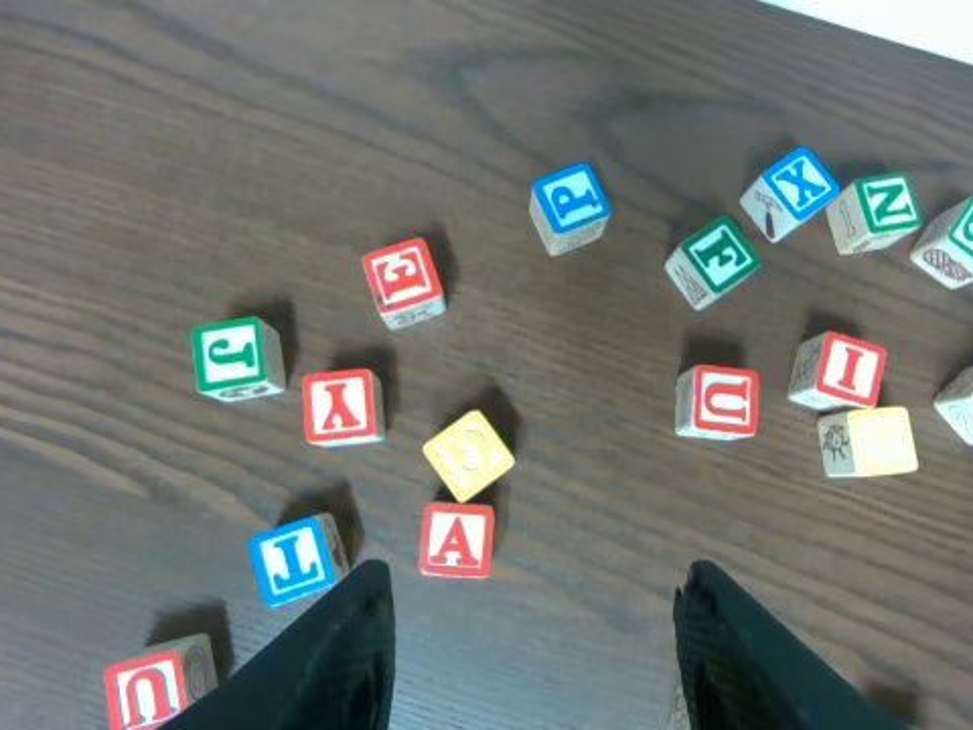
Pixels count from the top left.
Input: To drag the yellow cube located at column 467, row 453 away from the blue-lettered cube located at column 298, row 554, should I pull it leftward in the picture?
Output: no
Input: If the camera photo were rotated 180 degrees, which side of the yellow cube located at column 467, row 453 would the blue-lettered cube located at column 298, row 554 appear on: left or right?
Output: right
